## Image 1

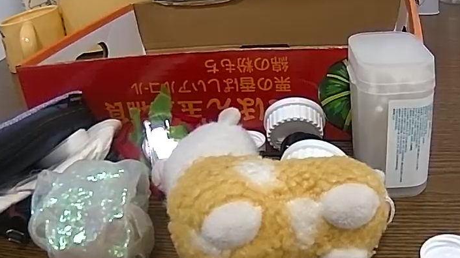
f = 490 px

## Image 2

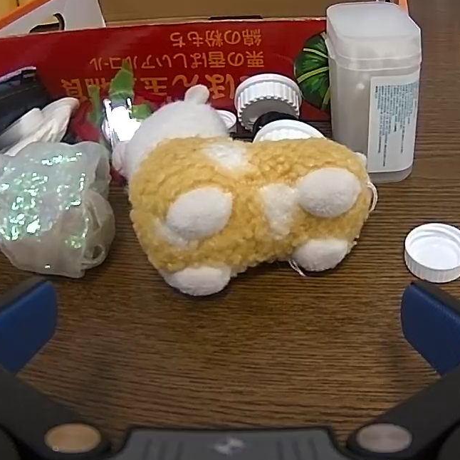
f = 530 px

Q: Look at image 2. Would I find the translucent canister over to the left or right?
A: Right
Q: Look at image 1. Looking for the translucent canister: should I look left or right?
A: Right
